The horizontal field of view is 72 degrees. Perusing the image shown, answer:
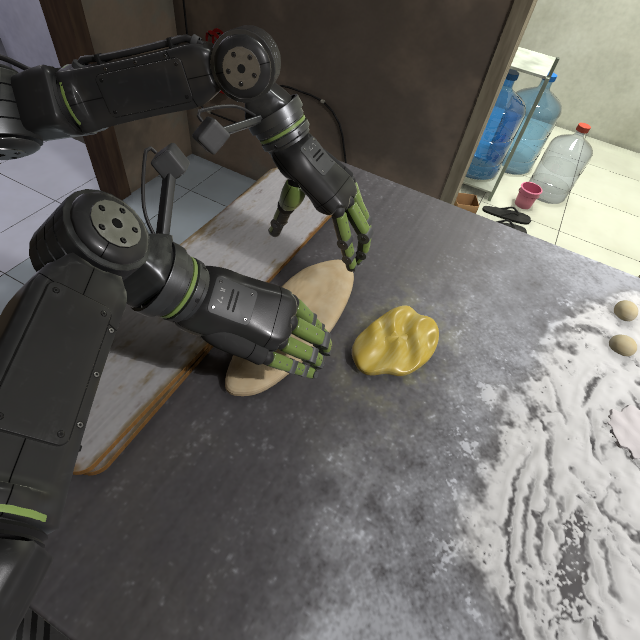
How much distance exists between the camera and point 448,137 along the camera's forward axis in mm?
1577

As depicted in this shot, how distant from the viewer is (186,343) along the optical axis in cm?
55.4

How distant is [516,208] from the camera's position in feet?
7.373

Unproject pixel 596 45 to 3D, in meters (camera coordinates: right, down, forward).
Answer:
(1.596, -1.585, 2.546)

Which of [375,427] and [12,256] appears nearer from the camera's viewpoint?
[375,427]

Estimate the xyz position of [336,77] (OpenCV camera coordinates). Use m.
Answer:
(0.061, -0.895, 1.628)

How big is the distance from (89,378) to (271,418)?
280 mm

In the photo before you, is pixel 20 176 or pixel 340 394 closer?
pixel 340 394

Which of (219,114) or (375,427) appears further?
(219,114)

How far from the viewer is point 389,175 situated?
1789 millimetres

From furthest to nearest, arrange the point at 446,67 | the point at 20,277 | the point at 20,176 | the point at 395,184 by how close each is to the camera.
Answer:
the point at 20,176 > the point at 20,277 > the point at 446,67 > the point at 395,184

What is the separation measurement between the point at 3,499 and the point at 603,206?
9.174ft

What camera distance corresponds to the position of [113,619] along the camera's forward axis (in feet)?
1.263

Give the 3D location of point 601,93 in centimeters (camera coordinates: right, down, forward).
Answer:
(171.1, -137.7, 268.0)

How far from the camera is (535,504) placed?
0.488 meters

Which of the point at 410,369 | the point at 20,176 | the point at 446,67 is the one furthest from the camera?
the point at 20,176

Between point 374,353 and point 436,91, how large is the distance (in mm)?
1273

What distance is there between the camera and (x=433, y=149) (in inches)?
64.22

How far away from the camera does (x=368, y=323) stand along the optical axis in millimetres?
631

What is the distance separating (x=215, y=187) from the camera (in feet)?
6.841

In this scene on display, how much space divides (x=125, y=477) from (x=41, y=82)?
1.376ft

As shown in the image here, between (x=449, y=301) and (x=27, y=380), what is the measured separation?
56.8cm

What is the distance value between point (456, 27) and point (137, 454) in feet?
4.885
